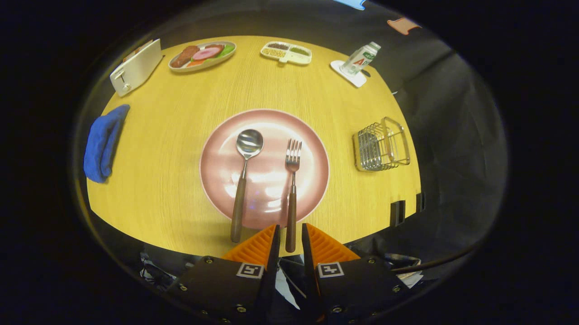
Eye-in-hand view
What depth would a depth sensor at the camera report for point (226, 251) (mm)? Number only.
174
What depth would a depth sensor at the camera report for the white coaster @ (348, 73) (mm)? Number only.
384
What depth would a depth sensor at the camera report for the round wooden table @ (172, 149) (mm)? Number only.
180
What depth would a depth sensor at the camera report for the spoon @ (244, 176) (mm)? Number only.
204
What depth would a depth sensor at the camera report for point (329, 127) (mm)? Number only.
304
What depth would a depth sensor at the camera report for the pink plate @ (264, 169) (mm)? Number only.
225
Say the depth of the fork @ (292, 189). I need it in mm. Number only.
222
